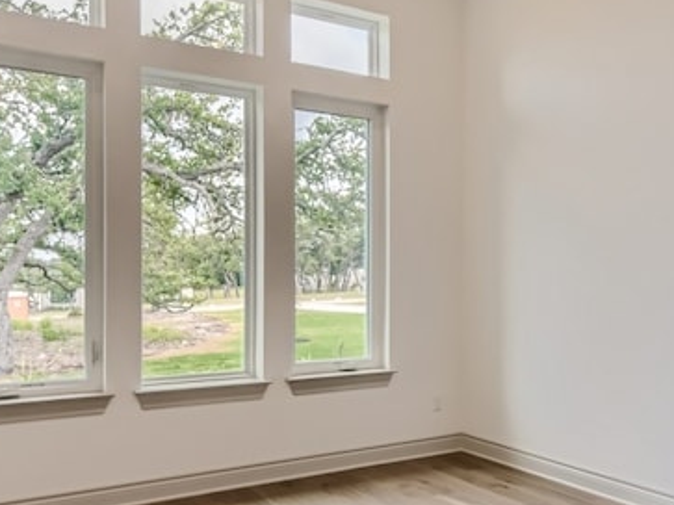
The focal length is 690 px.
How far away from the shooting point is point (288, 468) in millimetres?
3801

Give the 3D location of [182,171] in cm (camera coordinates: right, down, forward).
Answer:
(-81, -42, 366)

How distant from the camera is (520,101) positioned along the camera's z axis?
4.05 m

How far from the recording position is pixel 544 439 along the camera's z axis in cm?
384

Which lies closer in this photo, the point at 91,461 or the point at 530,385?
the point at 91,461

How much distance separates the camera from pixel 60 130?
3374 mm

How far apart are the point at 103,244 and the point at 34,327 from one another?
50cm

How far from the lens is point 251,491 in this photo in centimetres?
359

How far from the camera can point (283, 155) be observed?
387 centimetres

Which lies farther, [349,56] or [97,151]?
[349,56]

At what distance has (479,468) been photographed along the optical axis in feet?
13.2

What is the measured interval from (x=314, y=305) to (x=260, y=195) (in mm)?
721

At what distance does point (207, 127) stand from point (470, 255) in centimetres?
183

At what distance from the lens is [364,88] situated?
4127 millimetres

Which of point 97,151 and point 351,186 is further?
point 351,186

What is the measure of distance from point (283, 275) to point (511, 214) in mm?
1415

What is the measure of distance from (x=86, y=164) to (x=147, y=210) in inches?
14.3

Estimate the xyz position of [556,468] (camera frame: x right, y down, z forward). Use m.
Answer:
(1.22, 1.20, 3.75)

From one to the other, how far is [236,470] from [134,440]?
0.58 meters

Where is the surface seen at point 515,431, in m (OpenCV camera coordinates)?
(1.06, 1.07, 4.03)

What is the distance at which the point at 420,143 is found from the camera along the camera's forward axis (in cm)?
433
